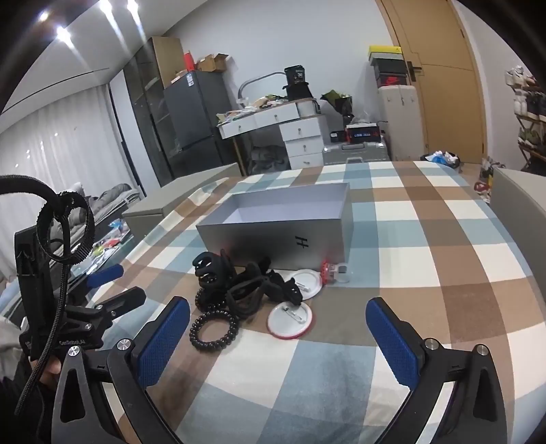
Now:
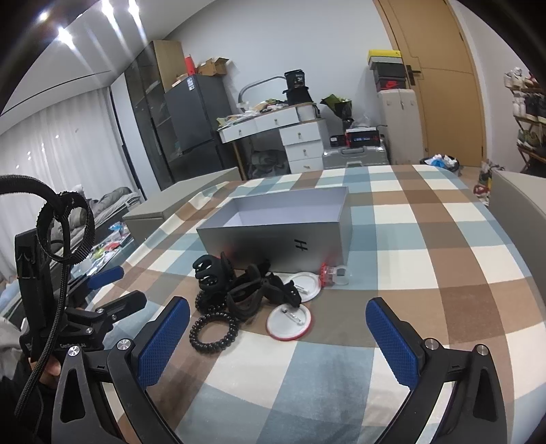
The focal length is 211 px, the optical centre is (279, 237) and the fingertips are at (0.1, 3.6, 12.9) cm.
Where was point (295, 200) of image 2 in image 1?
[295, 197]
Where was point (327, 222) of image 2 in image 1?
[328, 219]
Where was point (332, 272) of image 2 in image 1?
[334, 269]
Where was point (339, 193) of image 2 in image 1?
[340, 190]
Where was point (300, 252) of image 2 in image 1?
[301, 249]
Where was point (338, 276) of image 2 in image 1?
[339, 273]
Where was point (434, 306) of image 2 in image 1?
[435, 304]
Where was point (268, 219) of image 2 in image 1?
[268, 215]
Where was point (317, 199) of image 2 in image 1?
[318, 196]
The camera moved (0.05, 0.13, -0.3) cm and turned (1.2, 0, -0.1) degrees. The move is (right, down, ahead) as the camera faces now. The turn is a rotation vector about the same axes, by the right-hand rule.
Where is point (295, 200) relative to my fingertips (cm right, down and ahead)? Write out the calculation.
Same point in image 1: (295, 197)
Lens distortion: small
Corrected for the turn = (295, 197) rotated by (-1.2, 0, 0.1) degrees = (295, 202)
Parallax in y = 202 − 200 = 2 px, too small to triangulate
Estimated depth ≈ 29.0 cm
Right of the camera = (x − centre x) × depth / focal length = (295 − 279) × 29.0 / 211 = 2.2 cm
Down from the camera = (y − centre y) × depth / focal length = (200 − 237) × 29.0 / 211 = -5.1 cm
From the fingertips = (right, down, depth) − fingertips = (2.2, -5.1, 29.0) − (0.1, 3.6, 12.9) = (2.1, -8.7, 16.1) cm
If I closed now, would that point be between the fingertips? no
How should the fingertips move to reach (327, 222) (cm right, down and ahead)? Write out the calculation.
Same point in image 1: (328, 219)
Lens distortion: small
Corrected for the turn = (328, 219) rotated by (-1.2, 0, 0.1) degrees = (328, 224)
Parallax in y = 224 − 222 = 2 px, too small to triangulate
Estimated depth ≈ 19.2 cm
Right of the camera = (x − centre x) × depth / focal length = (327 − 279) × 19.2 / 211 = 4.4 cm
Down from the camera = (y − centre y) × depth / focal length = (222 − 237) × 19.2 / 211 = -1.4 cm
From the fingertips = (right, down, depth) − fingertips = (4.4, -1.4, 19.2) − (0.1, 3.6, 12.9) = (4.3, -5.0, 6.3) cm
If I closed now, would that point be between the fingertips? no
